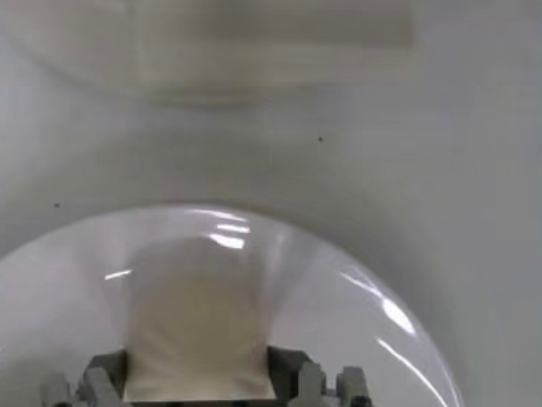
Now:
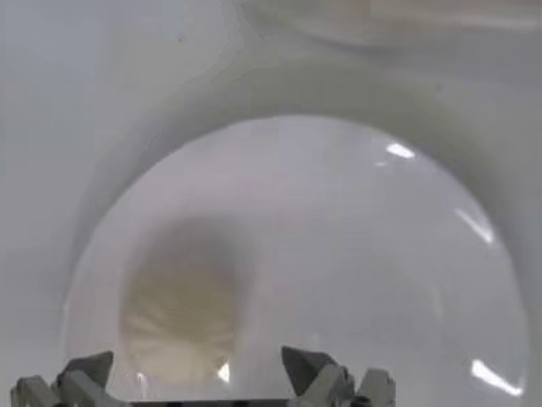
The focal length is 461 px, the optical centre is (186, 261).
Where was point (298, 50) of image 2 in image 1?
[132, 117]
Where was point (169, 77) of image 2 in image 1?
out of view
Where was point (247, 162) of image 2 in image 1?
[78, 278]
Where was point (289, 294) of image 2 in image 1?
out of view
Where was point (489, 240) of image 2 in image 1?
[411, 327]
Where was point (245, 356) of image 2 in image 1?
out of view
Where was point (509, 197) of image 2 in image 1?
[425, 260]
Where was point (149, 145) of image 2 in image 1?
out of view
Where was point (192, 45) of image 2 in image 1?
out of view
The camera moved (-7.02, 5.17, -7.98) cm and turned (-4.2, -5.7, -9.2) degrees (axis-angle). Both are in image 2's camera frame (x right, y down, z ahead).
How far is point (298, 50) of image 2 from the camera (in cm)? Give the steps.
Match in image 1: (132, 117)
Lens distortion: small
With the camera's turn undone = (132, 117) rotated by (4.2, 5.7, 9.2) degrees = (204, 76)
Parallax in x = 204 - 298 = -94 px
Pixels from centre = 204 - 186 = 18 px
Depth = (focal length × move right - pixels from centre × move ahead) / parallax = (461 × (-7.02) - 18 × (-7.98)) / (-94) = (-3236.22 - (-143.64)) / (-94) = -3092.58 / (-94) = 32.9 cm
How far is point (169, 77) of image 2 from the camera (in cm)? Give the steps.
Match in image 1: out of view, so can't triangulate
Depth by eye ≈ 32.4 cm
